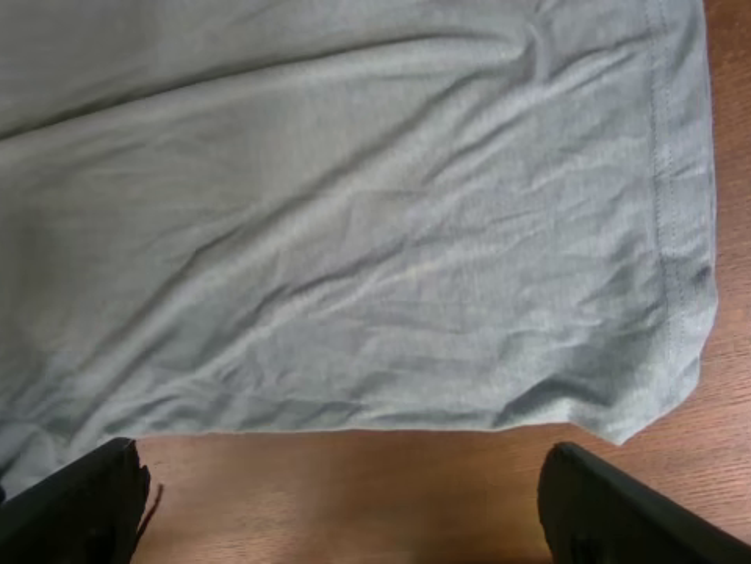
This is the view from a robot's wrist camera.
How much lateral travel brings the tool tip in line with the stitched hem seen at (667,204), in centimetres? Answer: 15.4 centimetres to the right, more or less.
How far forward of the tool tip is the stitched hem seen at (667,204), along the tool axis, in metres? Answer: Close to 0.163 metres.
